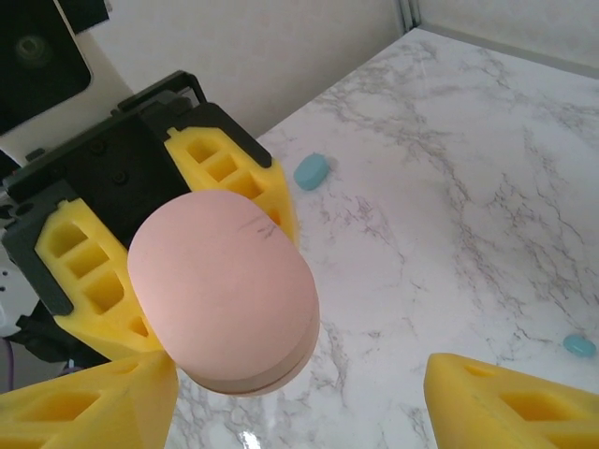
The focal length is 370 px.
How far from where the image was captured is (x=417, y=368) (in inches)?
14.01

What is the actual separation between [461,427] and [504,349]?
312 mm

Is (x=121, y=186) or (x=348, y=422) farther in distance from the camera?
(x=348, y=422)

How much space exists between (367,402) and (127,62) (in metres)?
0.613

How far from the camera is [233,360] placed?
0.081 meters

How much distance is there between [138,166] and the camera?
0.155 meters

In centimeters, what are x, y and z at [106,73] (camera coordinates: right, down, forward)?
(-7.5, -5.8, 14.0)

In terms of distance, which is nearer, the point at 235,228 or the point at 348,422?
the point at 235,228

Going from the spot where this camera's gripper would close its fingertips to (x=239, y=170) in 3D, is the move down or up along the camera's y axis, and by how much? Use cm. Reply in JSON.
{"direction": "up", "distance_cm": 5.5}

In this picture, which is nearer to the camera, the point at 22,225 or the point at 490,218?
the point at 22,225

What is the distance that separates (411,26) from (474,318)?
66.1 centimetres

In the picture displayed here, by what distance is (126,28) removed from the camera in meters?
0.569

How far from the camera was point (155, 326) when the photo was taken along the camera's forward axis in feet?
0.283

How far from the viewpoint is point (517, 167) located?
1.451 feet

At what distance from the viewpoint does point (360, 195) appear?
1.707ft

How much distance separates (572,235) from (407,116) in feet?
0.978

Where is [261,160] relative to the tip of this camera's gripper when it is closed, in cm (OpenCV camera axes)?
(-1.5, -5.9, 3.8)

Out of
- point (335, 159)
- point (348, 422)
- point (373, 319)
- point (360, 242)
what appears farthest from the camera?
point (335, 159)

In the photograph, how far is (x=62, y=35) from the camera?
0.117 meters

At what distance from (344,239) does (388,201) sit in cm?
8.0

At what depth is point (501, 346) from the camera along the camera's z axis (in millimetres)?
337

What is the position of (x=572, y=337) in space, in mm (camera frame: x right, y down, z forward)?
(232, 96, 309)

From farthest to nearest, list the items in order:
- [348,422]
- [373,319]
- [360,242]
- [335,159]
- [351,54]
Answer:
1. [351,54]
2. [335,159]
3. [360,242]
4. [373,319]
5. [348,422]

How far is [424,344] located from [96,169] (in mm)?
334

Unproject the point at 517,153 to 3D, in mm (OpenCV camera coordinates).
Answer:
(270, -88, 454)

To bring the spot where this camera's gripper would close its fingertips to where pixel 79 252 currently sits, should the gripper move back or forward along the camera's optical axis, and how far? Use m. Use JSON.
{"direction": "forward", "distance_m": 0.021}

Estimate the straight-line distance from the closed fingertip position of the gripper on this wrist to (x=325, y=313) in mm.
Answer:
346
